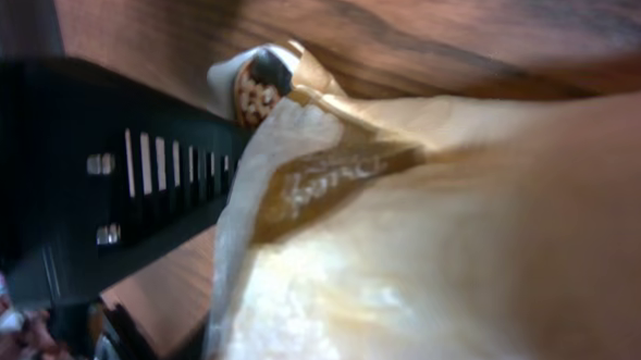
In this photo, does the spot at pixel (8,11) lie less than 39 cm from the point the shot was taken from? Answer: Yes
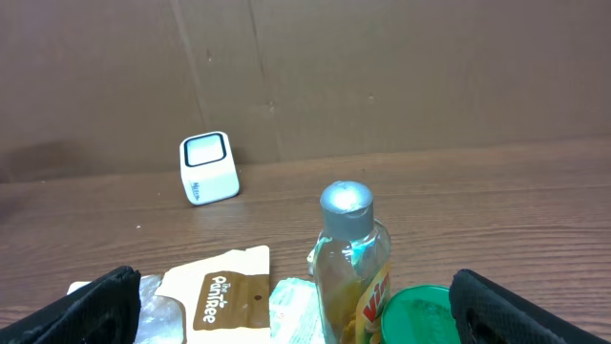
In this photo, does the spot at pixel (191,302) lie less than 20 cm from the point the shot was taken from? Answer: No
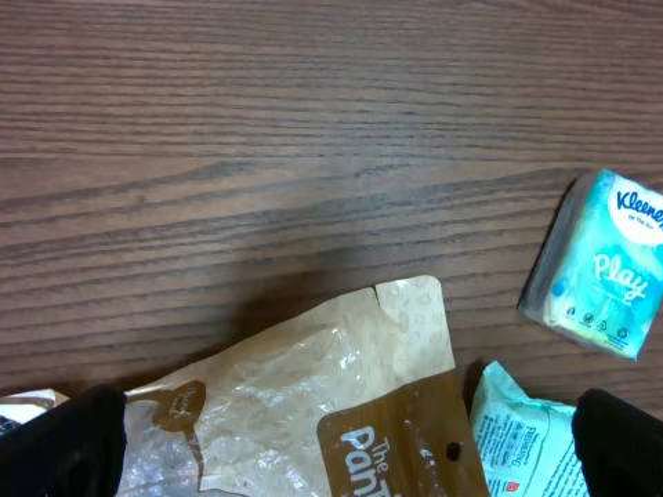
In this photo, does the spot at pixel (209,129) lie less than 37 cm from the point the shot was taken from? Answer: Yes
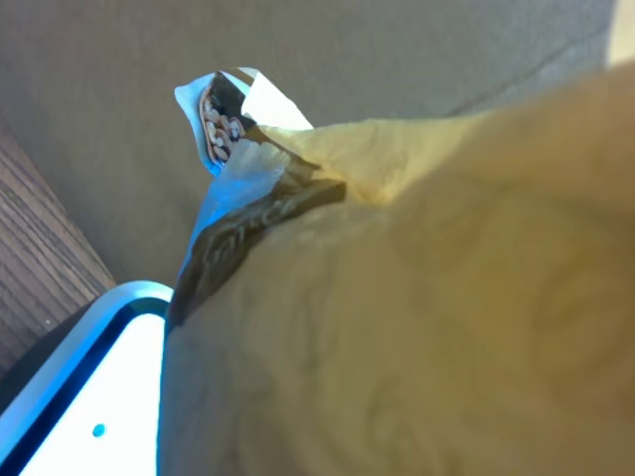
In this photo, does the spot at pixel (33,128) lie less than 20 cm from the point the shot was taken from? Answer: No
